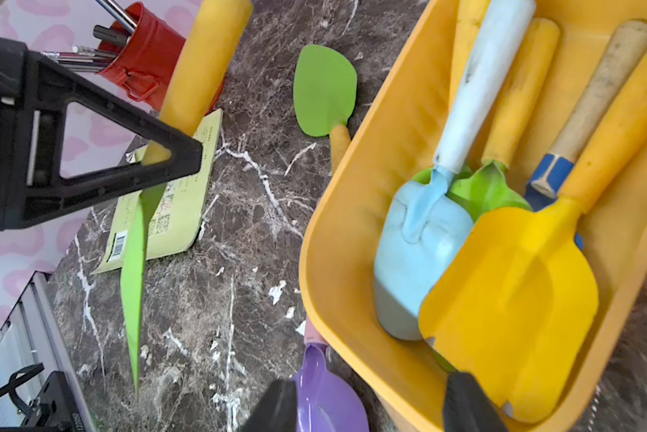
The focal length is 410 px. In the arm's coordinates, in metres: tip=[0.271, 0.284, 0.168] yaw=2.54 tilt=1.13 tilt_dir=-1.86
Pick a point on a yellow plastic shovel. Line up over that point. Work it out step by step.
Yellow plastic shovel: at (510, 306)
Where the gripper would land: (531, 431)
Gap right in the image ~ 0.010 m, ignoring height (the point only appears left of the landing spot because of the viewpoint)
Gap up in the image ~ 0.048 m
Image right, in the arm's axes = (cos(yaw), sin(yaw)) = (cos(2.54), sin(2.54)) = (-0.824, 0.566)
Image up, in the arm's axes = (-sin(yaw), cos(yaw)) = (-0.566, -0.824)
Move = gap right * image right + gap up * image up = 0.010 * (-0.824, 0.566) + 0.048 * (-0.566, -0.824) = (-0.035, -0.034) m
Target = tip + move = (0.271, 0.284) + (-0.035, -0.034) = (0.236, 0.250) m
Length of the move = sqrt((-0.035)**2 + (-0.034)**2) = 0.049 m
Lined up to begin with (within 0.02 m)? 0.049 >= 0.02, so no
